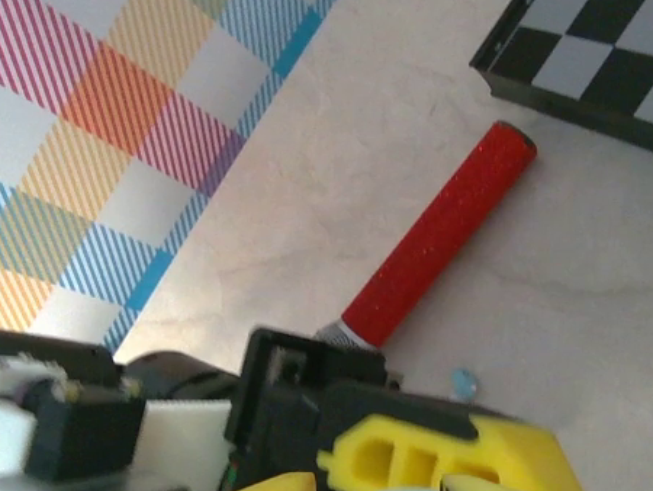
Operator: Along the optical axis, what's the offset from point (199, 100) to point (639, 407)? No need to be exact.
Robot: -0.37 m
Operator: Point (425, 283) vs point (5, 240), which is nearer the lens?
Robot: Point (425, 283)
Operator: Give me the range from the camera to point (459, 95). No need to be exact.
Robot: 0.49 m
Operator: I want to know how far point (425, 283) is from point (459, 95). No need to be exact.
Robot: 0.18 m
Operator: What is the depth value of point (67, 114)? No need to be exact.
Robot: 0.61 m
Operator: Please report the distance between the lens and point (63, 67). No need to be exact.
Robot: 0.59 m
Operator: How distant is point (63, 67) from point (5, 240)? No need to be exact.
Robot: 0.19 m
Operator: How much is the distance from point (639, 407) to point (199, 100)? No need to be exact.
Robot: 0.56 m
